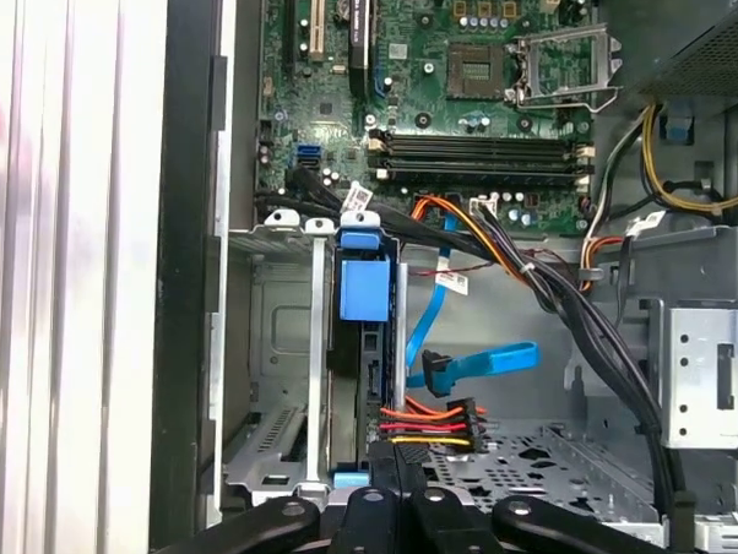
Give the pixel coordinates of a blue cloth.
no blue cloth in this image
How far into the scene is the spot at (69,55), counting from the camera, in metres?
0.373
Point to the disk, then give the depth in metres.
(364,369), 0.217 metres
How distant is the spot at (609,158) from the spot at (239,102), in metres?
0.262
